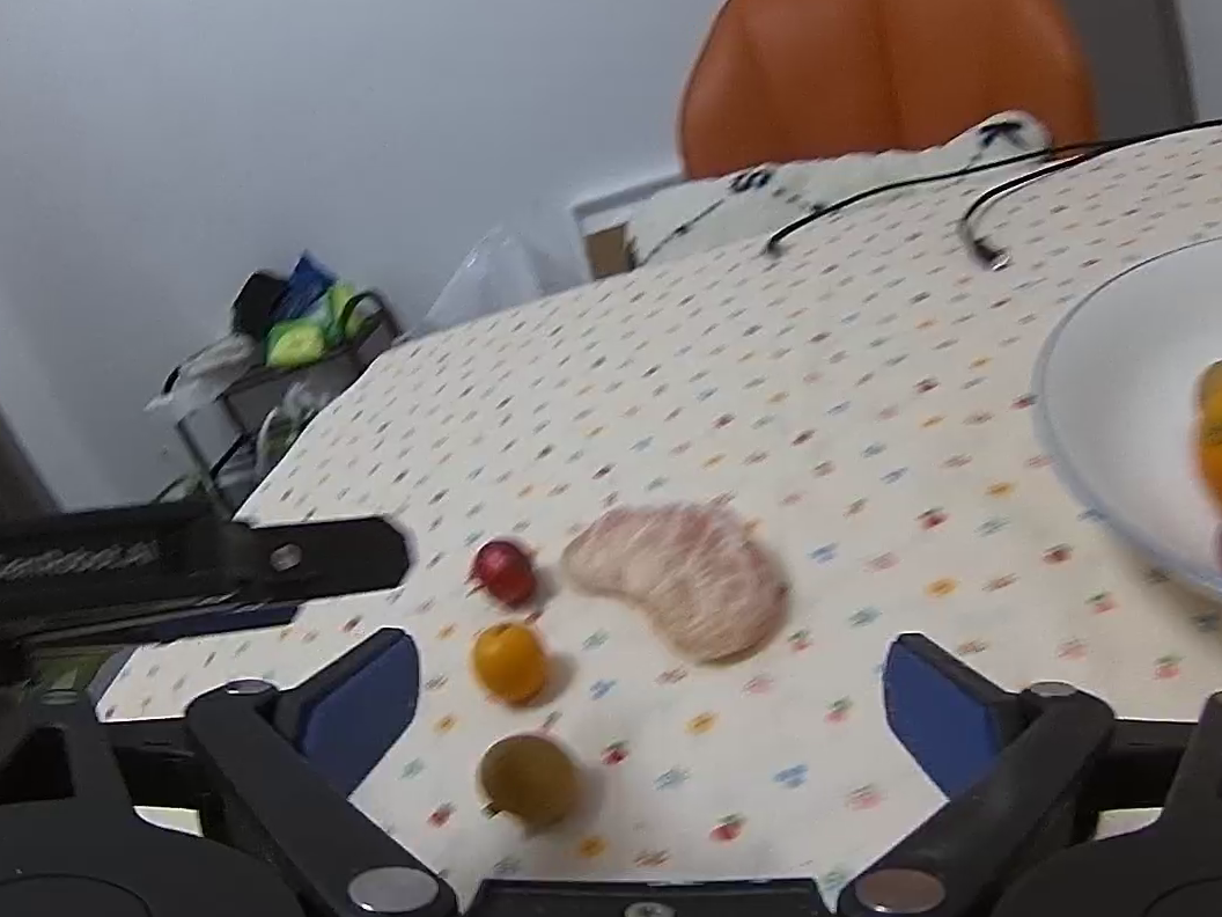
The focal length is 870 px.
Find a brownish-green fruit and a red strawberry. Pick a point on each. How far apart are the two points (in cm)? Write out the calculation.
Brownish-green fruit: pixel (529, 779), depth ≈ 21.1 cm
Red strawberry: pixel (506, 571), depth ≈ 29.9 cm
Gap in the image plane ≈ 4.6 cm
Depth gap = 29.9 − 21.1 = 8.8 cm
Straight-line distance = √(gap in the image plane² + depth gap²) = √(4.6² + 8.8²) = 9.9 cm
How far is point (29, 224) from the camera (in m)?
1.934
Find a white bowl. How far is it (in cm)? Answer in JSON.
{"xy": [1146, 318], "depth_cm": 26.8}
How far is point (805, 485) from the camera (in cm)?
31.0
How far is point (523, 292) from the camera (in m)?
1.665
